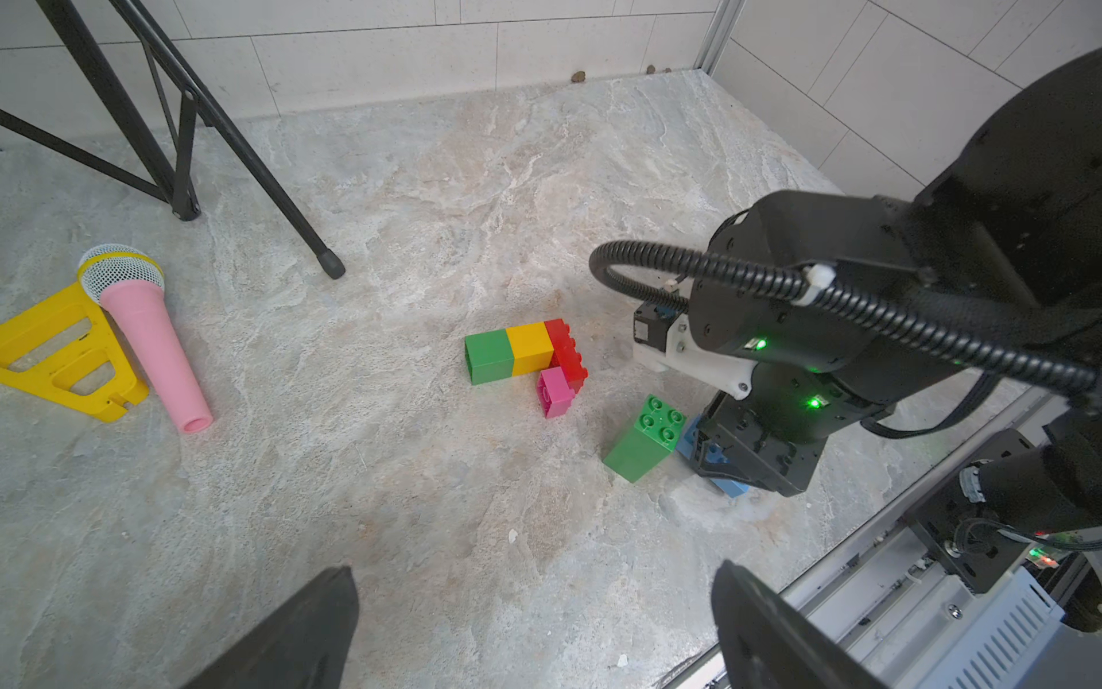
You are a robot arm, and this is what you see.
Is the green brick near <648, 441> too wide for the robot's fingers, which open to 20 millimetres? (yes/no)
Yes
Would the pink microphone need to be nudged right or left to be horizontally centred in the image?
right
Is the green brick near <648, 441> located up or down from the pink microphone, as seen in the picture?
down
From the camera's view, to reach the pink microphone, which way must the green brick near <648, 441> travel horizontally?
left
